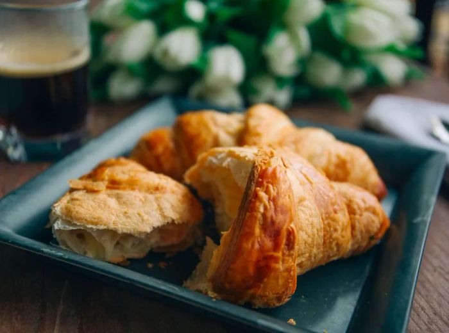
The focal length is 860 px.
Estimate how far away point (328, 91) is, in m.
0.70
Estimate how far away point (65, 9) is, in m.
0.56
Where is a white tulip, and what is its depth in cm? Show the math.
Location: (216, 95)
Edges: (190, 89), (242, 101)
Size in the image = √((242 - 190)² + (101 - 89)²) = 53 px
Actual size ≈ 4.2 cm
Depth = focal length · actual size / size in the image = 860 · 4.2 / 53 = 68.2 cm
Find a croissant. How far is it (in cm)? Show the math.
Location: (254, 132)
Edges: (142, 136), (367, 155)
Size in the image = √((367 - 142)² + (155 - 136)²) = 226 px
Actual size ≈ 14.0 cm
Depth = focal length · actual size / size in the image = 860 · 14.0 / 226 = 53.3 cm
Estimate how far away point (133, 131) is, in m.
0.58
